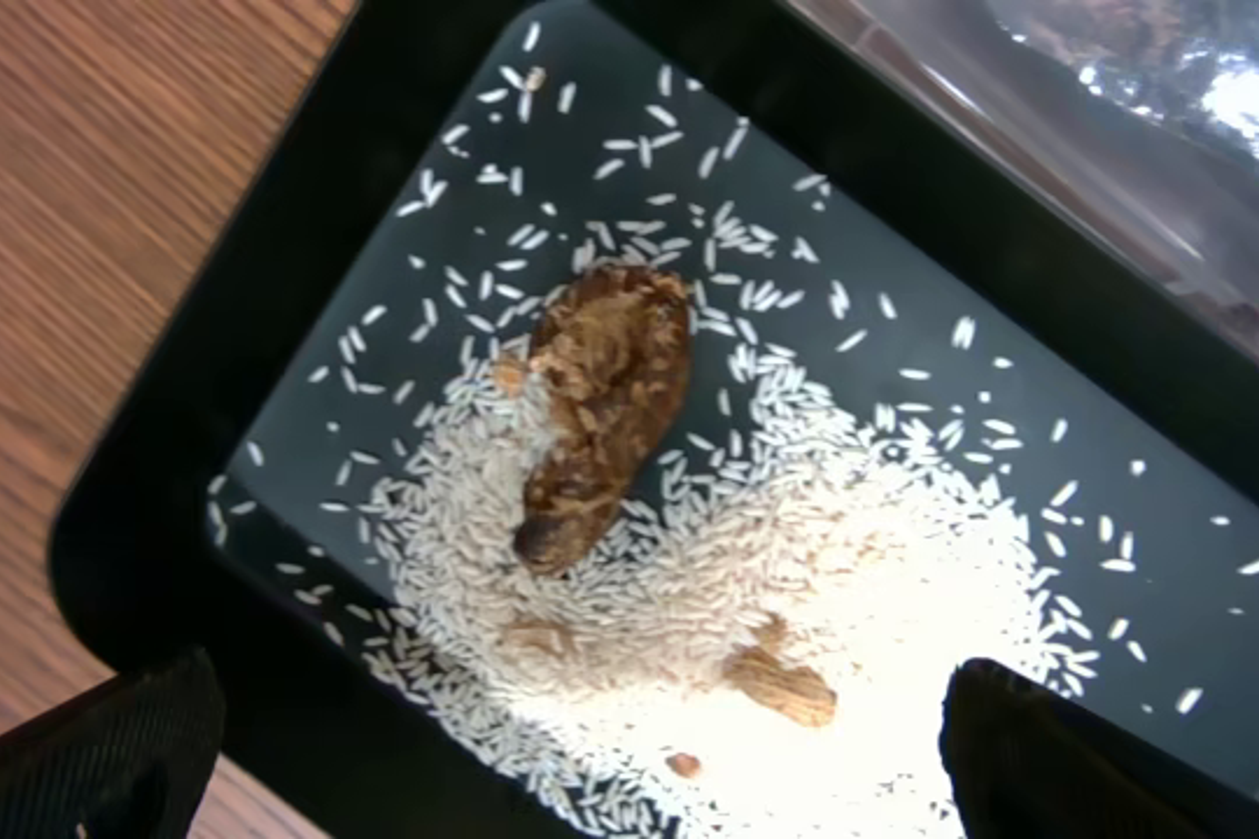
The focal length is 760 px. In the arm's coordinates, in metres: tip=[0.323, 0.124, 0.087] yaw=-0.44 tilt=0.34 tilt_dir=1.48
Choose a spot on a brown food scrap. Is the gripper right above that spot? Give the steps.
Brown food scrap: at (612, 341)
Where the gripper would land: (623, 513)
Offset right in the picture ≈ -0.002 m
Offset up in the picture ≈ 0.042 m
Picture right, in the arm's axes = (cos(yaw), sin(yaw)) = (cos(-0.44), sin(-0.44)) = (0.905, -0.426)
Picture up, in the arm's axes = (-sin(yaw), cos(yaw)) = (0.426, 0.905)
Move = offset right × picture right + offset up × picture up = -0.002 × (0.905, -0.426) + 0.042 × (0.426, 0.905) = (0.016, 0.039) m
Goal = tip + move = (0.323, 0.124) + (0.016, 0.039) = (0.339, 0.163) m
Length of the move = √(0.016² + 0.039²) = 0.042 m
Lined up (within 0.02 m)? 0.042 ≥ 0.02, so no
